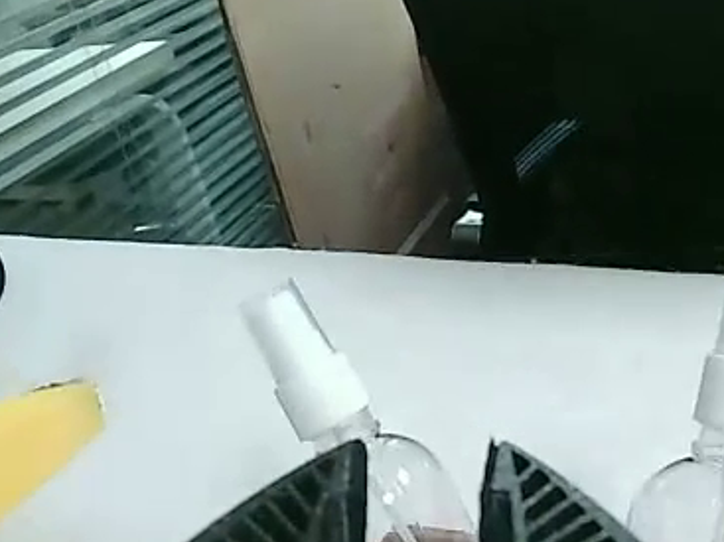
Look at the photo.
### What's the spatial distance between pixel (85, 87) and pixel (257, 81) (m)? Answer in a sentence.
The actual distance between pixel (85, 87) and pixel (257, 81) is close to 0.204 meters.

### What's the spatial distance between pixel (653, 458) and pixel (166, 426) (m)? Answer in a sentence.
The actual distance between pixel (653, 458) and pixel (166, 426) is close to 0.228 meters.

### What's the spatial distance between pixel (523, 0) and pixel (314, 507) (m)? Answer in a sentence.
The actual distance between pixel (523, 0) and pixel (314, 507) is close to 0.477 meters.

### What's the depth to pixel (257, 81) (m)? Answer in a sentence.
From the viewpoint of this photo, pixel (257, 81) is 1.146 meters away.

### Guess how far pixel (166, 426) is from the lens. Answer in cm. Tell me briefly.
The distance from the camera to pixel (166, 426) is 43.2 centimeters.

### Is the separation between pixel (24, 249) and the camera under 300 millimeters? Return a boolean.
False

